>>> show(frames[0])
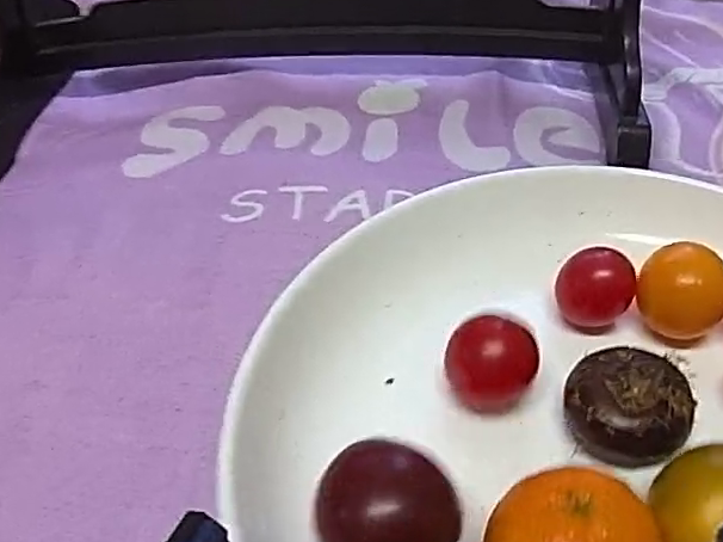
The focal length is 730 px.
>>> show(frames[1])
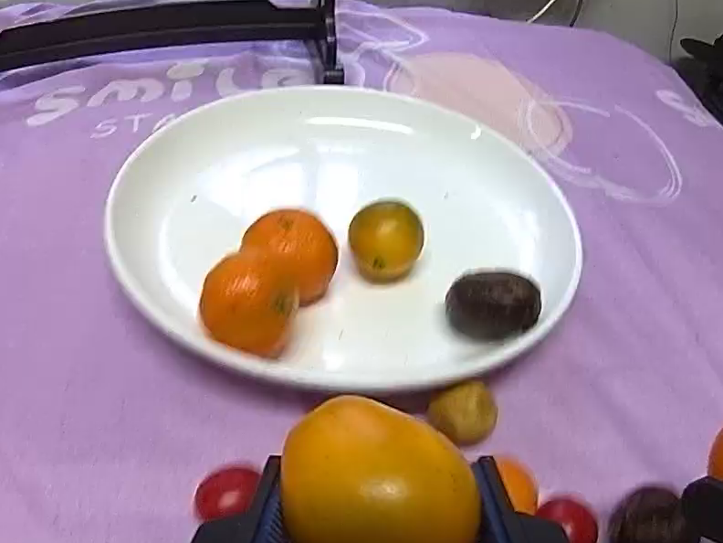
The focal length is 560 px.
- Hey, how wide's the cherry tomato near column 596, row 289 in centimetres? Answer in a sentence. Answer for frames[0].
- The physical width of the cherry tomato near column 596, row 289 comes out to 3.1 cm.
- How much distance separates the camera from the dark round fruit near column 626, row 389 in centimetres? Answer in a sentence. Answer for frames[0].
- The distance from the camera to the dark round fruit near column 626, row 389 is 21.9 cm.
